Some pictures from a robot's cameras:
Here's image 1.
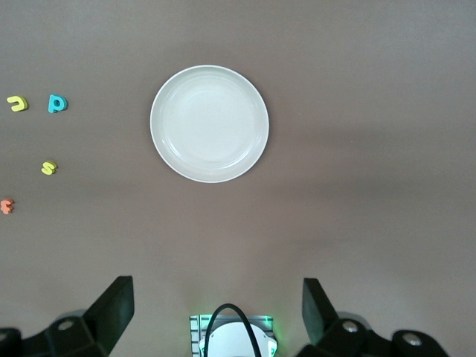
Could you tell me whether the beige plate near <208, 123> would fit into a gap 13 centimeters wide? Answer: No
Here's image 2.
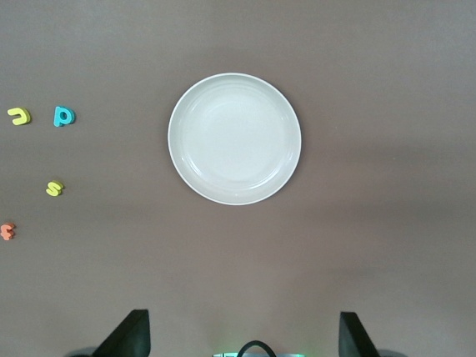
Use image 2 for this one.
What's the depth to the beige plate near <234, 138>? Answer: The camera is 49.9 centimeters from the beige plate near <234, 138>.
